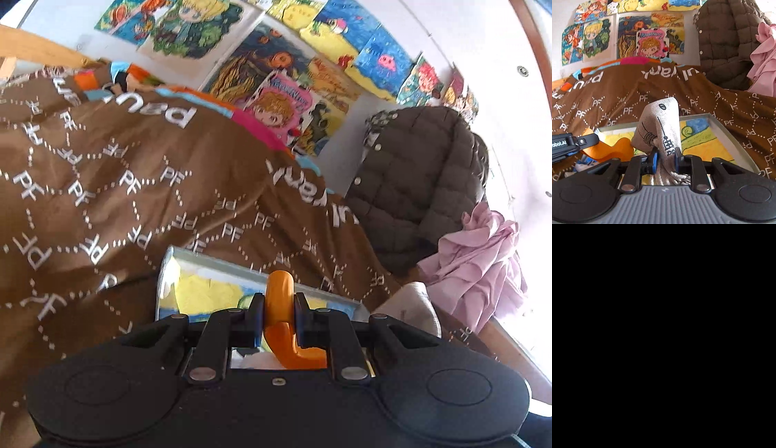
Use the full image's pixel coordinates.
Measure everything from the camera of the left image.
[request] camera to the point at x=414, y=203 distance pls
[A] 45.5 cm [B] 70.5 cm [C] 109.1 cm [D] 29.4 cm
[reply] [B] 70.5 cm
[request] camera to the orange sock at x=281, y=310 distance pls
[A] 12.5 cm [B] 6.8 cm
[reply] [A] 12.5 cm
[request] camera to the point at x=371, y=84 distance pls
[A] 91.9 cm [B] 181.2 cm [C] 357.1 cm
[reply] [A] 91.9 cm
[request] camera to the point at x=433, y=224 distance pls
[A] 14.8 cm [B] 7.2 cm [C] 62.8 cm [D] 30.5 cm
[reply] [C] 62.8 cm
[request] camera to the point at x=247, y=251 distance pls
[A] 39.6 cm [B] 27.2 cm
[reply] [A] 39.6 cm
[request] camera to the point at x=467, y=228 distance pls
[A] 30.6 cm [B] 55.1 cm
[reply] [B] 55.1 cm
